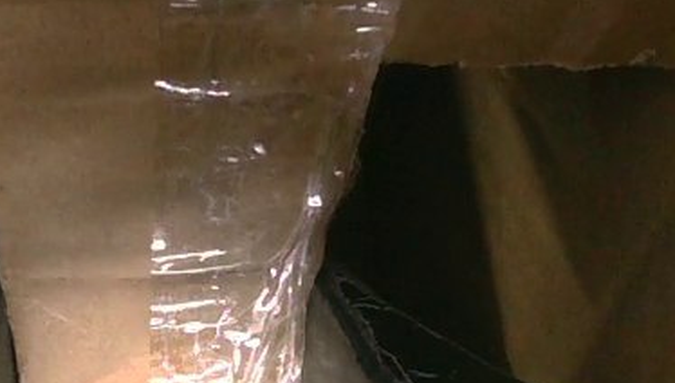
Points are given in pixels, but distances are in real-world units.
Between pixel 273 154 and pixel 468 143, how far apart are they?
80mm

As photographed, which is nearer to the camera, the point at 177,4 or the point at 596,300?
the point at 177,4

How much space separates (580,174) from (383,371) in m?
0.077

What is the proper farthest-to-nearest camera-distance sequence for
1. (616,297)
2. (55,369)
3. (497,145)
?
(497,145)
(616,297)
(55,369)

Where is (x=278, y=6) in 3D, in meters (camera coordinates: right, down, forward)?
(-0.007, -0.022, 0.091)

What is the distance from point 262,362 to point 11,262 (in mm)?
45

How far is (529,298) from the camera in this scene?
6.12 inches

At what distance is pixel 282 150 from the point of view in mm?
104

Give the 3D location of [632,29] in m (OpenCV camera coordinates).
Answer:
(0.045, -0.025, 0.132)

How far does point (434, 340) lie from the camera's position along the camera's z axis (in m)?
0.101

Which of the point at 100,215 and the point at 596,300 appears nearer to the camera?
the point at 100,215

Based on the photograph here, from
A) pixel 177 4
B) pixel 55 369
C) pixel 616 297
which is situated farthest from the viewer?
pixel 616 297

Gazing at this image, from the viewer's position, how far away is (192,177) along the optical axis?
102 mm

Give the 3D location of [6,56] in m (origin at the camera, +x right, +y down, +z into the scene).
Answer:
(-0.038, -0.016, 0.085)

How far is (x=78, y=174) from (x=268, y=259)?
32mm

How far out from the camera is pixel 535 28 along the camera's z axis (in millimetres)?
128

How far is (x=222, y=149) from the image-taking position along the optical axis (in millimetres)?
101

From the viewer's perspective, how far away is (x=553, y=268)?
0.153 m

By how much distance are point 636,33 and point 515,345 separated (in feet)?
0.197

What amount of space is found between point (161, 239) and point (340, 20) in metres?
0.039

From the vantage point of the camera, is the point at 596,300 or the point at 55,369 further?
the point at 596,300

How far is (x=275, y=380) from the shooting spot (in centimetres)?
13.3

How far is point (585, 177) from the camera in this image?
152mm
